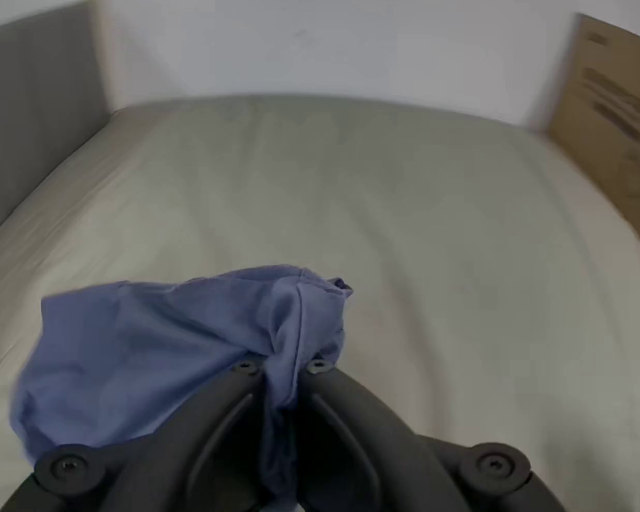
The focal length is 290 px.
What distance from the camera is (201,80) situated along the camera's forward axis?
71.4cm

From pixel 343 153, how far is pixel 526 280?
0.425m

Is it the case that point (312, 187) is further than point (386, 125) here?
No

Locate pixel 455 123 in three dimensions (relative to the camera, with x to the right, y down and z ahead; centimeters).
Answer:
(44.2, -40.5, 81.7)

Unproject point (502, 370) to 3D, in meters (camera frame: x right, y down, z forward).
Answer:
(0.217, 0.137, 0.293)

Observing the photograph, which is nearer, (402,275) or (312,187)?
(402,275)

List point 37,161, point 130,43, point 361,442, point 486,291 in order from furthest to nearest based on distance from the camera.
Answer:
point 130,43 > point 37,161 > point 486,291 > point 361,442

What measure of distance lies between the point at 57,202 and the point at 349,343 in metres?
0.579

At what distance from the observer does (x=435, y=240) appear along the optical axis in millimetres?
435

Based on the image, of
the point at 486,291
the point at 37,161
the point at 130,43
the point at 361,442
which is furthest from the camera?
the point at 130,43

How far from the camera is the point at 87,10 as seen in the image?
448 millimetres

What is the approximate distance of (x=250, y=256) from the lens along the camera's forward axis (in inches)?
14.72

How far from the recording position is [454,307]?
0.351 metres

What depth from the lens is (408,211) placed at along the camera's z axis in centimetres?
47.5

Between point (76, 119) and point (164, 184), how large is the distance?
0.442 m

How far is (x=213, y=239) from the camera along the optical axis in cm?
38.8

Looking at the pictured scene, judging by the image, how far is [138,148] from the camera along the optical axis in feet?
1.837

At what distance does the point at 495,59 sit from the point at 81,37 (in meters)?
1.262

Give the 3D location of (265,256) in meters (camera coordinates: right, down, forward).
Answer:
(-0.071, 0.001, 0.377)

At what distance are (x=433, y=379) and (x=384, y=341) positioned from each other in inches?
2.72

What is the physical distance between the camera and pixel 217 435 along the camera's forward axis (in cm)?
6.2

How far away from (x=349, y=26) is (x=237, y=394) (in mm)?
883

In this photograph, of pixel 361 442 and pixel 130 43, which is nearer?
pixel 361 442
